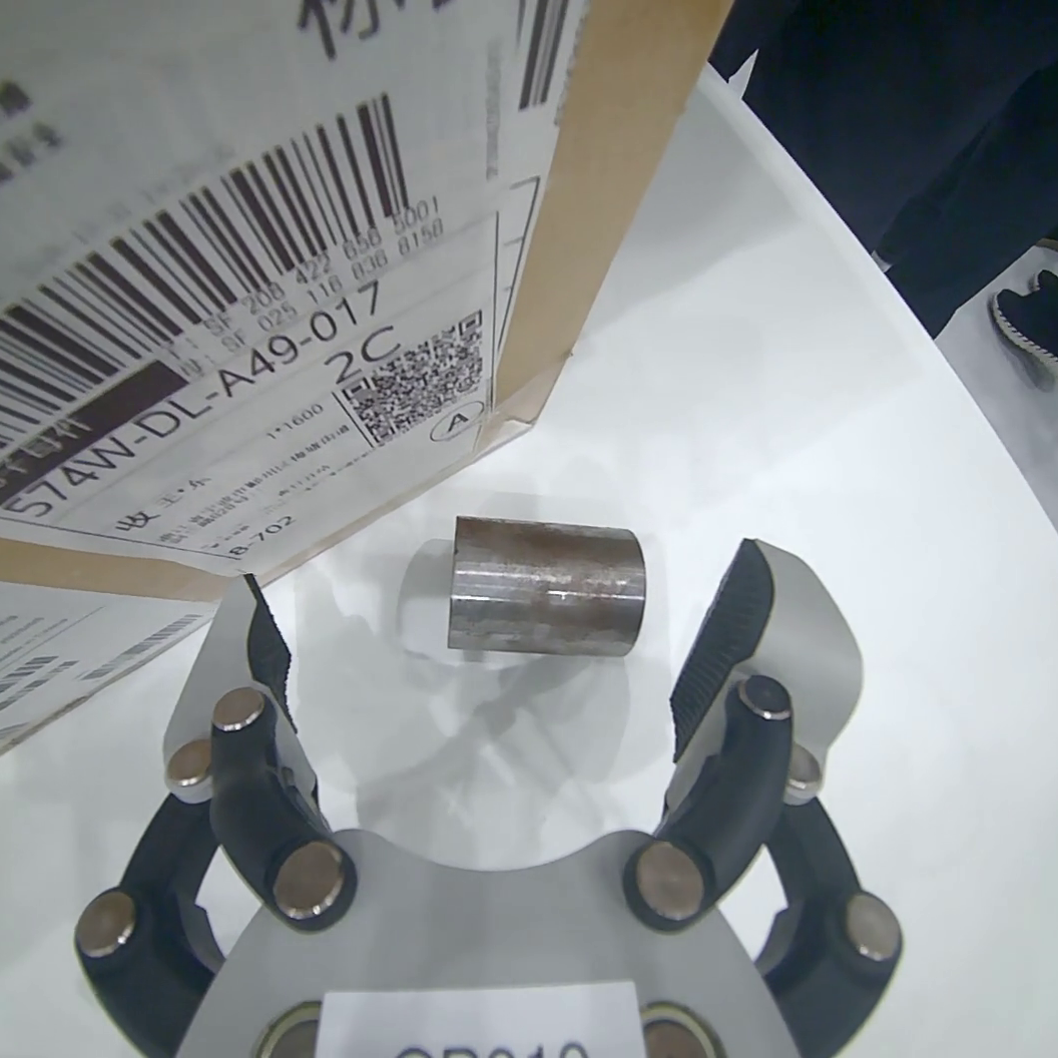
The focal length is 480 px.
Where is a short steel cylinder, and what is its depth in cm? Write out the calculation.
Position in the image: (545, 585)
Edges: (451, 582), (646, 596)
Size in pixels = sqrt((646 - 451)^2 + (596 - 582)^2) = 196 px
True size: about 5.1 cm
Depth = focal length * true size / size in pixels = 480 * 5.1 / 196 = 12.5 cm
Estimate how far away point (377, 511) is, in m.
0.143
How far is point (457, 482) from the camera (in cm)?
15.6
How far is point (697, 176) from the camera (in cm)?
19.0
